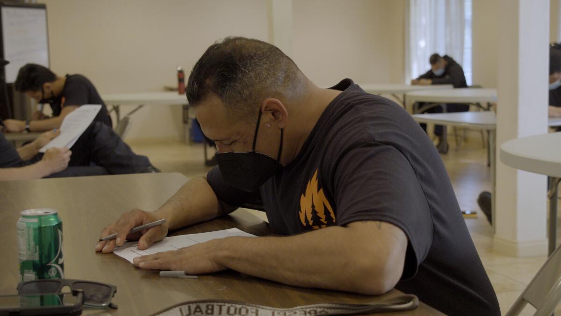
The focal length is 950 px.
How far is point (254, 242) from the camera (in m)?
1.50
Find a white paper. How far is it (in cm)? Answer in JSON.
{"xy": [176, 243], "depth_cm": 175.1}
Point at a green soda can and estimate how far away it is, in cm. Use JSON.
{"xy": [40, 245], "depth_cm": 143.3}
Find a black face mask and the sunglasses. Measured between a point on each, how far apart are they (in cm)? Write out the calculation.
Black face mask: at (248, 165), depth ≈ 177.4 cm
Sunglasses: at (87, 287), depth ≈ 138.7 cm
Gap across the image ≈ 28.1 cm
Depth gap = 177.4 - 138.7 = 38.7 cm
Distance = √(gap across the image² + depth gap²) = √(28.1² + 38.7²) = 47.8 cm
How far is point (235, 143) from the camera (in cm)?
173.3
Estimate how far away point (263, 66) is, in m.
1.66
